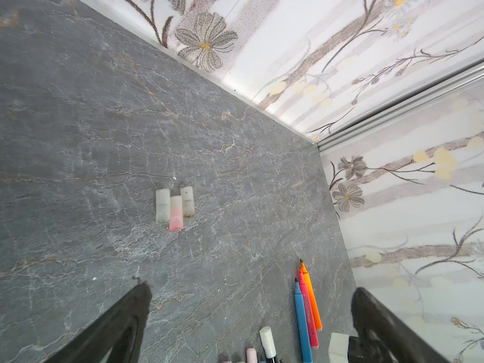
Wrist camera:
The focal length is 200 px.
The lateral and vertical move bringing the gripper in line with the white cap at pixel (266, 338) is 2.5 centimetres to the right and 22.1 centimetres down.
The gripper-frame move from the fingertips to the red marker at pixel (313, 337) is 11.3 centimetres to the right, 30.4 centimetres down and 14.0 centimetres forward.
Relative to the end effector, the orange marker at pixel (303, 267) falls on the right.
For alignment with the small translucent pinkish cap at pixel (176, 218), the direction of travel is left.
In camera coordinates, the white cap at pixel (266, 338) has a depth of 28.0 centimetres.
